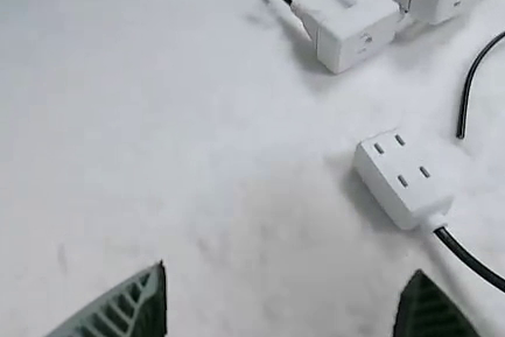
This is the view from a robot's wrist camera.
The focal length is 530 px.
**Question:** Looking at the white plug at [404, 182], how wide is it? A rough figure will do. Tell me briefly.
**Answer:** It's about 0.03 meters across.

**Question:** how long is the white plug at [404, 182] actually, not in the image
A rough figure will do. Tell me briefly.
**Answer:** close to 0.05 meters

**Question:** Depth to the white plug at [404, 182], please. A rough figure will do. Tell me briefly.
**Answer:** Roughly 0.24 meters from the viewpoint.

